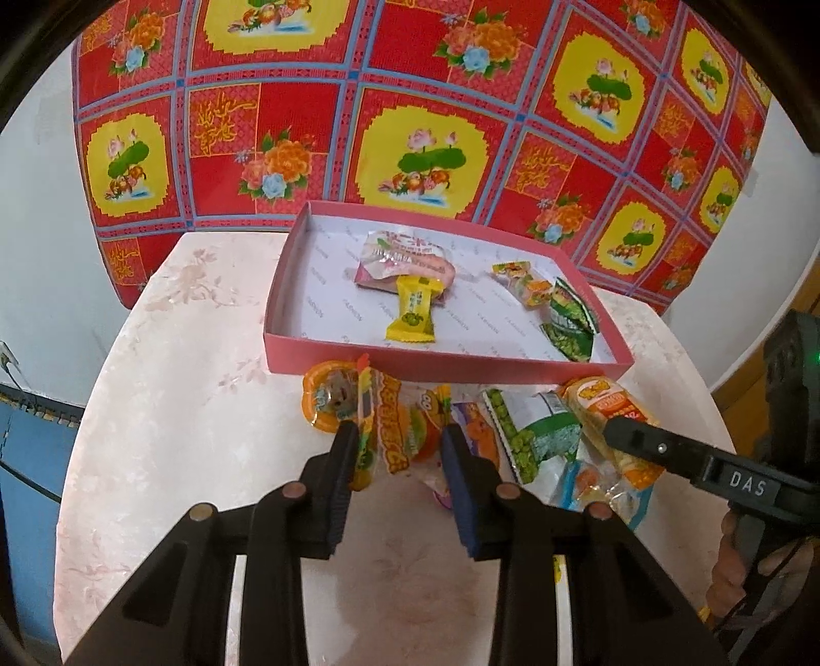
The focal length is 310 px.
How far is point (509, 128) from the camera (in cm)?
21.8
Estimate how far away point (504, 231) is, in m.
0.307
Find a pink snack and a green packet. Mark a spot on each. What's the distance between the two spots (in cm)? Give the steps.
Pink snack: at (391, 255), depth ≈ 21.6 cm
Green packet: at (536, 426), depth ≈ 14.9 cm
Gap in the image plane ≈ 13.2 cm
Depth gap = 21.6 − 14.9 = 6.7 cm
Total distance = √(gap in the image plane² + depth gap²) = √(13.2² + 6.7²) = 14.8 cm
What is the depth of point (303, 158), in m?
0.227
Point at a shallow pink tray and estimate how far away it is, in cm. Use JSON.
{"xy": [320, 317], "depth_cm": 20.9}
